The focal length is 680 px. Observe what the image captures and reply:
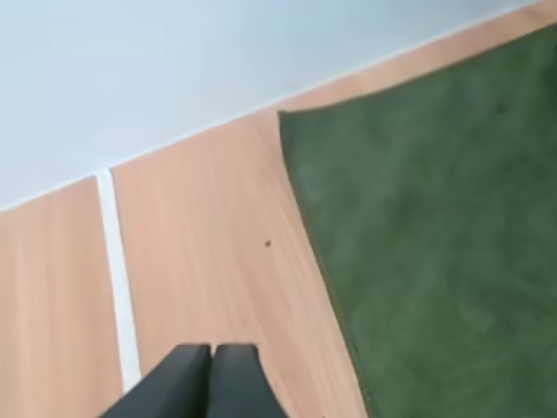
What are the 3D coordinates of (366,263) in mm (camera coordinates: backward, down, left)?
(-388, 31, -50)

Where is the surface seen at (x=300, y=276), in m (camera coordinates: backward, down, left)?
(-0.397, 0.039, -0.013)

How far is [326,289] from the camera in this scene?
0.387 metres

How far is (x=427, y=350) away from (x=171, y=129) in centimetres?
24.3

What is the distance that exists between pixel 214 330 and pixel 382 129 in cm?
16.5

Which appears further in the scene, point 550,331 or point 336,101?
point 336,101

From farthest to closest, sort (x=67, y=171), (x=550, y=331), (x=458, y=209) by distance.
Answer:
1. (x=67, y=171)
2. (x=458, y=209)
3. (x=550, y=331)

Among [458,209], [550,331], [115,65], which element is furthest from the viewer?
[115,65]

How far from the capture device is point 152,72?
44.7 cm

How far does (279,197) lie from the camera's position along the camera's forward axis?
0.429m

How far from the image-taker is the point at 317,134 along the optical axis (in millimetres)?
445

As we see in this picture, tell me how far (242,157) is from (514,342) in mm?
208

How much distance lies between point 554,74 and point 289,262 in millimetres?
206

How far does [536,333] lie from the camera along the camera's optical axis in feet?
1.127

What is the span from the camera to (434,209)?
39.5cm

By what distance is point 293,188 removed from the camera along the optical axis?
1.407 feet

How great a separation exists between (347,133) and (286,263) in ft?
0.323

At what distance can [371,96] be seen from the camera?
45.1cm

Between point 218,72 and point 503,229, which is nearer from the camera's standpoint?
point 503,229

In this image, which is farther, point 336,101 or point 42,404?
point 336,101

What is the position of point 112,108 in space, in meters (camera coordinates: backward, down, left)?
(-0.464, -0.069, 0.114)

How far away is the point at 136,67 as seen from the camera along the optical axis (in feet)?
1.443

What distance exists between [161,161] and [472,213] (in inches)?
8.37
